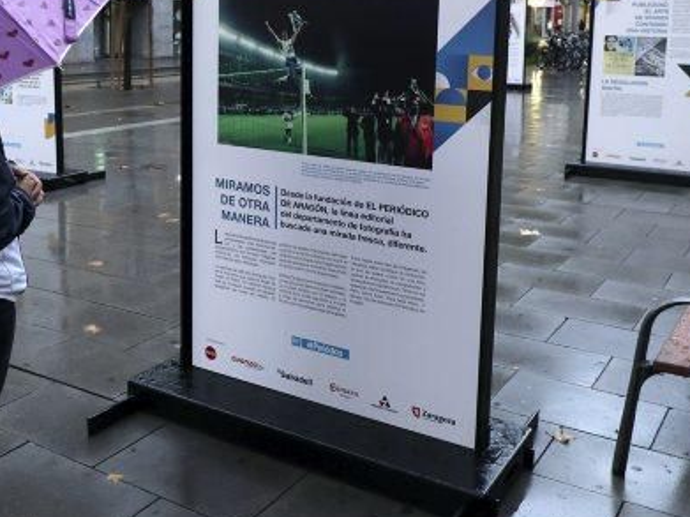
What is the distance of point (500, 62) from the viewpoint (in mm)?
2894

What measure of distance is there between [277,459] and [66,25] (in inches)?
81.9

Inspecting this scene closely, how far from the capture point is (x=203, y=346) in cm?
398

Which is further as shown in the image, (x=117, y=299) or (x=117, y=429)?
(x=117, y=299)

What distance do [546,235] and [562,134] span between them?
651 centimetres

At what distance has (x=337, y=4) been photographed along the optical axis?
3.18 m

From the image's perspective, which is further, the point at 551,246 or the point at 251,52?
the point at 551,246

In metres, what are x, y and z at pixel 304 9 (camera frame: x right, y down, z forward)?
(-0.15, -0.93, 3.27)

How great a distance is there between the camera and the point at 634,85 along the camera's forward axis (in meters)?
9.58

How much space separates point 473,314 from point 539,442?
1.02 meters

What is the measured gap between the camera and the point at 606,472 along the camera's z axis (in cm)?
368

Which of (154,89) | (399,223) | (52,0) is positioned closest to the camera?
(52,0)

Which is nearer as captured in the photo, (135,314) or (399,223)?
(399,223)

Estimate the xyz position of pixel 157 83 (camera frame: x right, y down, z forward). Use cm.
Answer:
(-507, -473, 2382)

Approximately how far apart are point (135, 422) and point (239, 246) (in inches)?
37.1

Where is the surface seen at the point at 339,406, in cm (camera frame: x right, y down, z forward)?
(-2, 58, 362)

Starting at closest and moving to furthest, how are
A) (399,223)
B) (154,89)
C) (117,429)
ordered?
(399,223) → (117,429) → (154,89)

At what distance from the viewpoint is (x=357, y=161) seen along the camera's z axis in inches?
128

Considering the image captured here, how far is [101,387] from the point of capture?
14.3 ft

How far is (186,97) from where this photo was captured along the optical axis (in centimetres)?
375

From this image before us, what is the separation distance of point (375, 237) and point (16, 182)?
51.9 inches

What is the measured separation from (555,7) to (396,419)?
241 feet

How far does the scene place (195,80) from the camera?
367 cm
